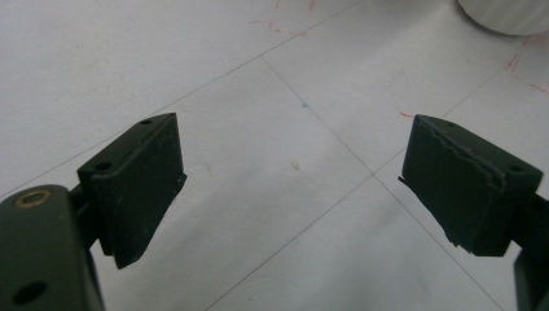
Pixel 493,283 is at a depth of 0.12 m.
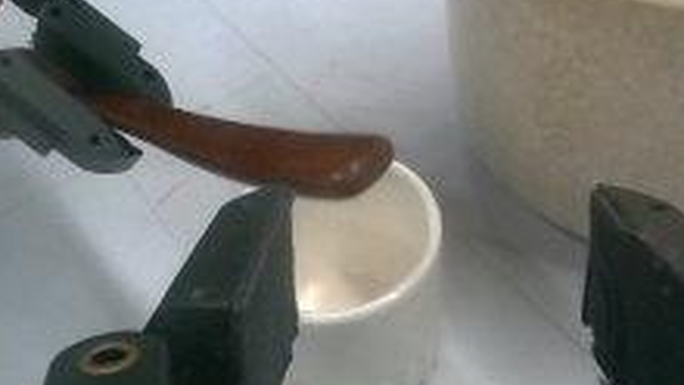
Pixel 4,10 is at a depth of 0.42 m.
